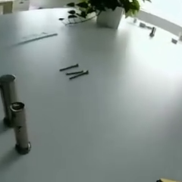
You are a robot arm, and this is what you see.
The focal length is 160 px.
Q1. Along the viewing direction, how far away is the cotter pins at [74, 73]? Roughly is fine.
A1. 32 centimeters

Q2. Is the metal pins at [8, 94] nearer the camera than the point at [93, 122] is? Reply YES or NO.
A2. YES

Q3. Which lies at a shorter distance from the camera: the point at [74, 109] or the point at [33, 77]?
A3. the point at [74, 109]

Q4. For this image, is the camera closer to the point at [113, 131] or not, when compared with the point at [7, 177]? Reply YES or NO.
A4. NO

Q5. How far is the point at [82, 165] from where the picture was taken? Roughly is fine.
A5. 16 centimeters

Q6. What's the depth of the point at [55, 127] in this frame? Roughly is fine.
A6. 20 centimeters

